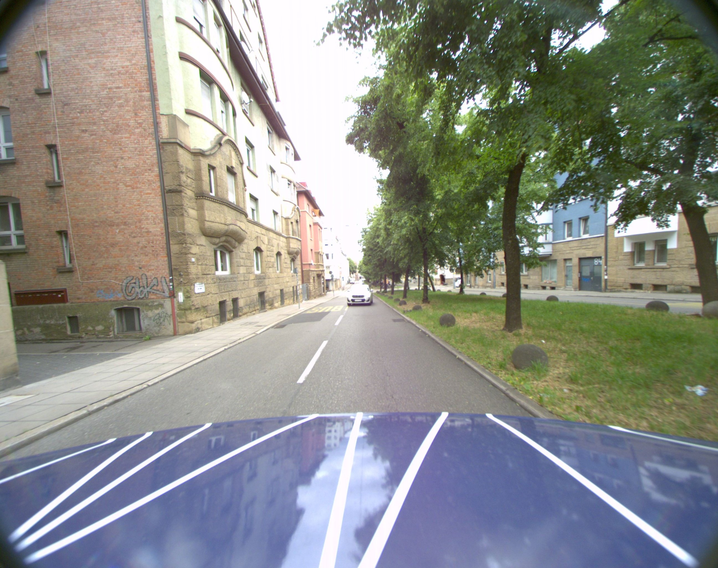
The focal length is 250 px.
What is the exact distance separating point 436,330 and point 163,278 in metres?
9.90

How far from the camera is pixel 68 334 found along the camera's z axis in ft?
31.2

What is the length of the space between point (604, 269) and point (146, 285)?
28297 millimetres

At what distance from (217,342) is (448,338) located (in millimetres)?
7441

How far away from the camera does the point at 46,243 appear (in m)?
9.30

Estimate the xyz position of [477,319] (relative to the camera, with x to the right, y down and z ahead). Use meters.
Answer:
(4.06, 1.11, 8.75)

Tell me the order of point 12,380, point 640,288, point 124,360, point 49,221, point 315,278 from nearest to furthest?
point 12,380 < point 124,360 < point 49,221 < point 640,288 < point 315,278

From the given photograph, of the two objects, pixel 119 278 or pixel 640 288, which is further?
pixel 640 288

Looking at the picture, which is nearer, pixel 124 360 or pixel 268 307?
pixel 124 360

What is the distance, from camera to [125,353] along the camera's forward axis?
8.21 metres

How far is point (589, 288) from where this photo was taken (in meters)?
20.8

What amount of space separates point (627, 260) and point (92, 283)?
97.3ft

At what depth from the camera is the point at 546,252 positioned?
79.4 feet

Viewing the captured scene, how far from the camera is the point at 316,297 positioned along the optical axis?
35.1 meters

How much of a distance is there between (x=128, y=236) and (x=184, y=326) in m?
3.86

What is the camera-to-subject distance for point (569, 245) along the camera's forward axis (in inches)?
879

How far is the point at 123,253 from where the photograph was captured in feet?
30.5

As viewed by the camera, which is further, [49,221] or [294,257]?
[294,257]

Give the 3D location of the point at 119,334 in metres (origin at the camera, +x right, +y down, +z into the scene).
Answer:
(-9.22, 1.80, 9.64)

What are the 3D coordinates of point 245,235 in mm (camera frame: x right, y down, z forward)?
(-6016, -2679, 13197)

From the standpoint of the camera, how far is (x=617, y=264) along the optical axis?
18190 millimetres

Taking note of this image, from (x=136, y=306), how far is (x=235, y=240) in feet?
15.7

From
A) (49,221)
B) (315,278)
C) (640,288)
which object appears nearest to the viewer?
(49,221)
